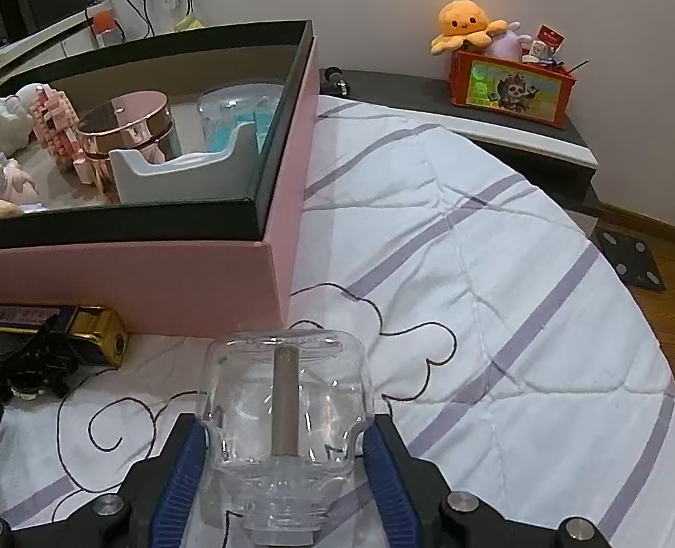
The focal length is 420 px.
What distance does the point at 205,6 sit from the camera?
1077mm

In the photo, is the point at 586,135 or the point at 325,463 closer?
the point at 325,463

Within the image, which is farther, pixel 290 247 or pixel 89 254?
pixel 290 247

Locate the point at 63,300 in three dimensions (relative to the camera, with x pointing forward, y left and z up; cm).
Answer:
(13.0, 10.1, -0.8)

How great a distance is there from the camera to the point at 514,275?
0.540 ft

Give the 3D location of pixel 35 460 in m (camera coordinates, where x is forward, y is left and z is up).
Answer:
(0.105, 0.103, -0.062)

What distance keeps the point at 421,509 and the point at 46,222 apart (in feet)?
0.42

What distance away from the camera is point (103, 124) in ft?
0.51

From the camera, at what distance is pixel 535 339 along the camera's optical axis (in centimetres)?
14.3

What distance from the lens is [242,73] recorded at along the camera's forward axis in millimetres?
283

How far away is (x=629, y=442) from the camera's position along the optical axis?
4.45 inches

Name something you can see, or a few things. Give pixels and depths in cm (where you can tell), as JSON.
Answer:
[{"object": "red box", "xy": [512, 80], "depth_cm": 93.4}, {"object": "clear glass bottle", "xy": [287, 398]}]

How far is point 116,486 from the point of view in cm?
10.3

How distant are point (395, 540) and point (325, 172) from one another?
0.585 feet

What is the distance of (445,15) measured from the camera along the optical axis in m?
0.92

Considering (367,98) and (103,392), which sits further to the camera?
(367,98)

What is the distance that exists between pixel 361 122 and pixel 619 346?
19.7 centimetres

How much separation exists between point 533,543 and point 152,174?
0.15 metres
